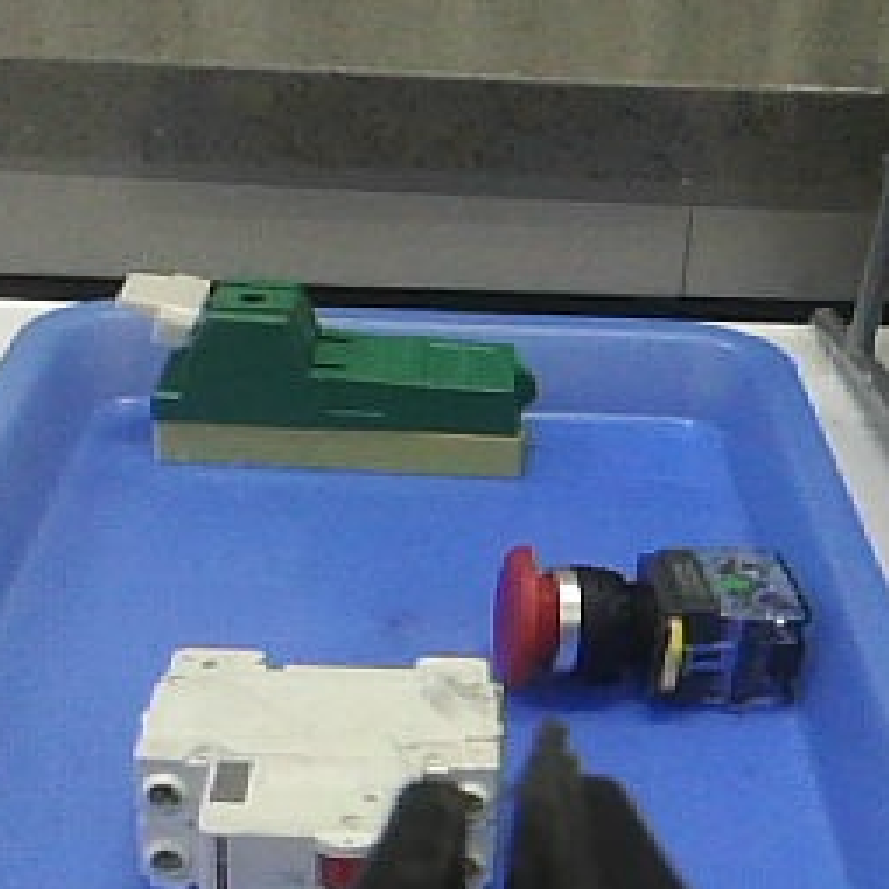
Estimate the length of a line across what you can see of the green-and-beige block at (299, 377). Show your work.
Actual size ≈ 11.9 cm
Endpoints: (167, 371), (538, 389)
Apparent size = sqrt((538 - 167)^2 + (389 - 371)^2) = 371 px
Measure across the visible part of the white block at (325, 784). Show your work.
Actual size ≈ 7.4 cm
Endpoints: (137, 779), (494, 790)
Apparent size = sqrt((494 - 137)^2 + (790 - 779)^2) = 357 px
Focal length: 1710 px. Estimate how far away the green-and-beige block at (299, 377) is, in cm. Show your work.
Depth = focal length * actual size / apparent size = 1710 * 11.9 / 371 = 54.8 cm
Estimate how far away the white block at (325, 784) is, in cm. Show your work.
Depth = focal length * actual size / apparent size = 1710 * 7.4 / 357 = 35.4 cm
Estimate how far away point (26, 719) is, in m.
0.43
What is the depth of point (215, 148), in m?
0.66
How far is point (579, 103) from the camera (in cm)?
65.1
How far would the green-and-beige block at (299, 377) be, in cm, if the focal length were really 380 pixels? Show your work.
Depth = focal length * actual size / apparent size = 380 * 11.9 / 371 = 12.2 cm
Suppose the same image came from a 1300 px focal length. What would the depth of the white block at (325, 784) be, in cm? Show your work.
Depth = focal length * actual size / apparent size = 1300 * 7.4 / 357 = 26.9 cm
